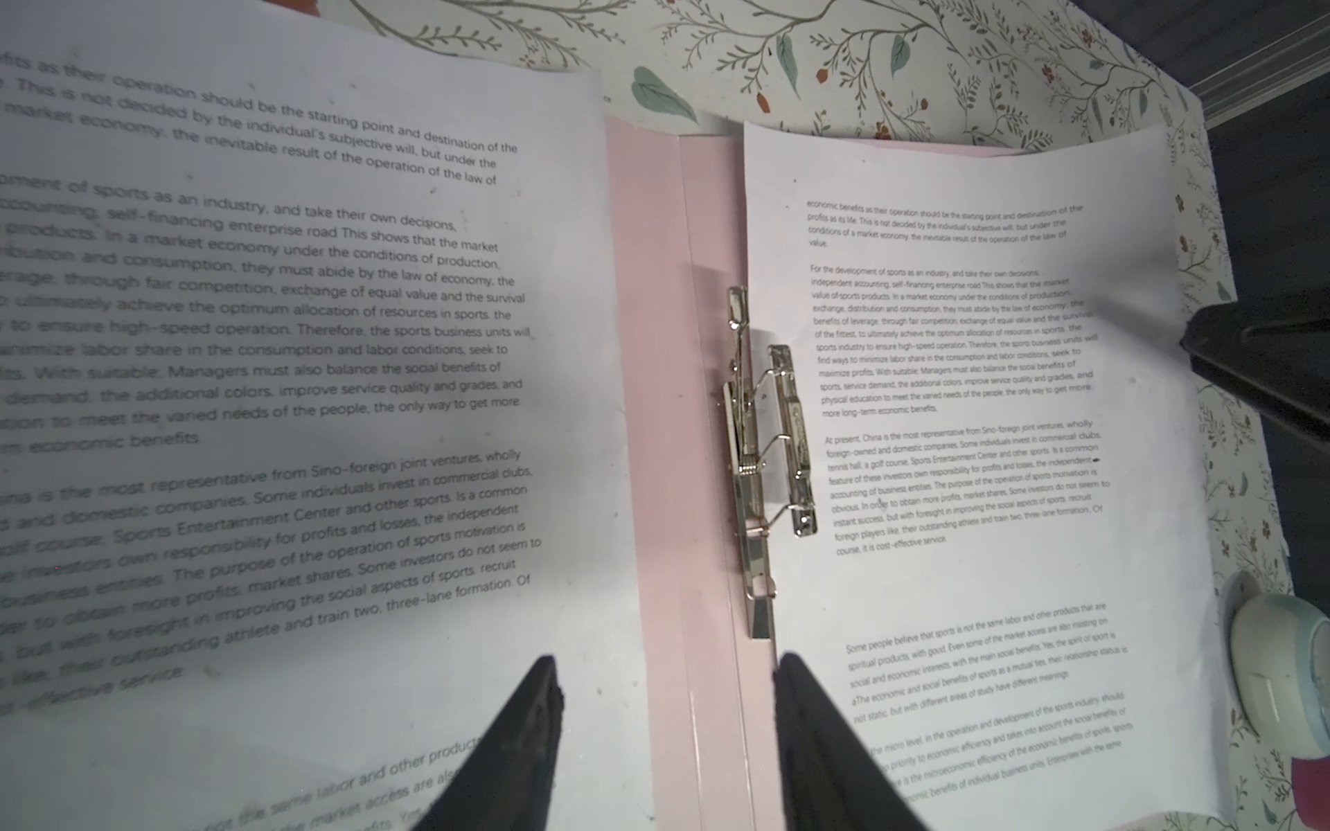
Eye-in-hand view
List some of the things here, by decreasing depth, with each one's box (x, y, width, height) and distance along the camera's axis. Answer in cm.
- white printed paper: [745, 126, 482, 705], 21.8 cm
- pink file folder: [607, 120, 178, 711], 19.7 cm
- white printed paper: [0, 0, 653, 831], 13.3 cm

